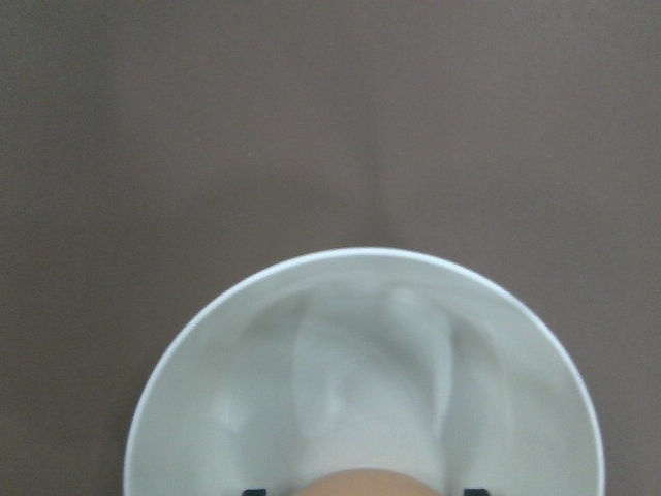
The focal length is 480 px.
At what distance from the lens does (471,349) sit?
0.16 metres

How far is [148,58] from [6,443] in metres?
0.14

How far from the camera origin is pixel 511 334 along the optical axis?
0.16 meters

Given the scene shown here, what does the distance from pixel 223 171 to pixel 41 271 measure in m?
0.07

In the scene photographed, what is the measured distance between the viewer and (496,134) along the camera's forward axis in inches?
6.55

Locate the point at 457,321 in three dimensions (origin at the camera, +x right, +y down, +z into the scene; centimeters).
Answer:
(4.2, 2.4, 16.0)

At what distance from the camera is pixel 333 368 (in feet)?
0.54

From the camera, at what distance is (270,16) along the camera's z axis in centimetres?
16.2

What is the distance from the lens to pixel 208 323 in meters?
0.16

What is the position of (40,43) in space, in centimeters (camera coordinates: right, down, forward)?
(-9.7, -6.9, 15.9)

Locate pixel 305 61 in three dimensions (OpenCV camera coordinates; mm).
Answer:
(-9, -64, 163)

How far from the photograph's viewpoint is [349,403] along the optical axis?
0.544ft

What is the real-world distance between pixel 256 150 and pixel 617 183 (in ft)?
0.41

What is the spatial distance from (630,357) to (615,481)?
45 millimetres

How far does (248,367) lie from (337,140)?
0.273ft

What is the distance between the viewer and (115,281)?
162 mm

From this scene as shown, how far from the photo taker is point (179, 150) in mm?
162

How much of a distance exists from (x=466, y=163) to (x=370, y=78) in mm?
44
